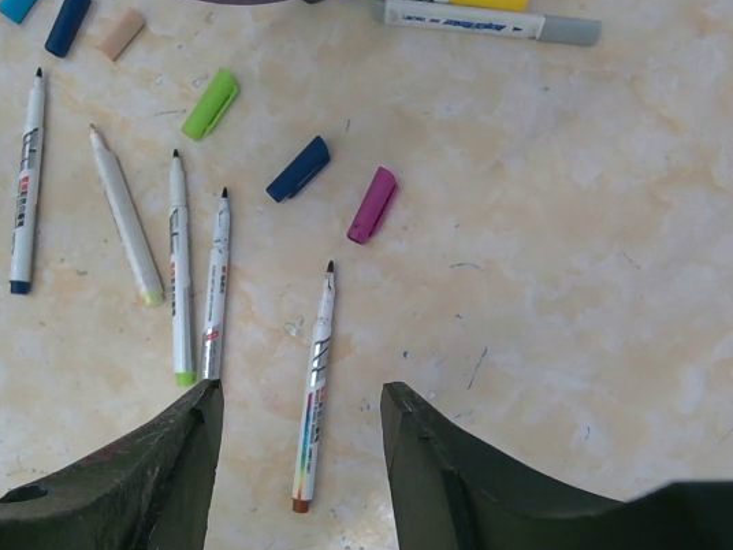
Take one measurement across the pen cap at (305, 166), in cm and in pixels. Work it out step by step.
Physical span ≈ 4.1 cm
Edges: (274, 198), (327, 145)
Span in pixels = √((327 − 274)² + (198 − 145)²) = 75 px
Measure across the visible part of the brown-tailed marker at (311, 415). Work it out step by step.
Physical span ≈ 13.5 cm
Edges: (301, 511), (329, 260)
Span in pixels = √((329 − 301)² + (511 − 260)²) = 253 px
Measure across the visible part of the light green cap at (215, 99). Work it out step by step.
Physical span ≈ 4.3 cm
Edges: (191, 138), (232, 74)
Span in pixels = √((232 − 191)² + (138 − 74)²) = 76 px
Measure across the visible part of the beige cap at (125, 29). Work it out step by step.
Physical span ≈ 3.1 cm
Edges: (105, 54), (139, 13)
Span in pixels = √((139 − 105)² + (54 − 13)²) = 53 px
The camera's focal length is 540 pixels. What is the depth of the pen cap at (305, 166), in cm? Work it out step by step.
Distance = focal length × physical span ÷ span in pixels = 540 × 4.1 ÷ 75 = 29.5 cm
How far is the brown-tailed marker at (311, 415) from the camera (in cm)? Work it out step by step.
Distance = focal length × physical span ÷ span in pixels = 540 × 13.5 ÷ 253 = 28.8 cm
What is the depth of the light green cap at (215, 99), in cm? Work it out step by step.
Distance = focal length × physical span ÷ span in pixels = 540 × 4.3 ÷ 76 = 30.6 cm
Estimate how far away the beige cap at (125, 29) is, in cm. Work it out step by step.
Distance = focal length × physical span ÷ span in pixels = 540 × 3.1 ÷ 53 = 31.6 cm
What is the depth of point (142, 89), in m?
0.314
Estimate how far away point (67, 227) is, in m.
0.313
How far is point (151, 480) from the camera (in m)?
0.083
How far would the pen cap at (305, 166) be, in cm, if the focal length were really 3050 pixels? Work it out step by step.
Distance = focal length × physical span ÷ span in pixels = 3050 × 4.1 ÷ 75 = 166.7 cm
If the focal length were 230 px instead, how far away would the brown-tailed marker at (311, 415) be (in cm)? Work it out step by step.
Distance = focal length × physical span ÷ span in pixels = 230 × 13.5 ÷ 253 = 12.3 cm
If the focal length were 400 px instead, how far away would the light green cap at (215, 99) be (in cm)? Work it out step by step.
Distance = focal length × physical span ÷ span in pixels = 400 × 4.3 ÷ 76 = 22.6 cm
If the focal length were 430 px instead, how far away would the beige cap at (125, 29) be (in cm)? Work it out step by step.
Distance = focal length × physical span ÷ span in pixels = 430 × 3.1 ÷ 53 = 25.2 cm
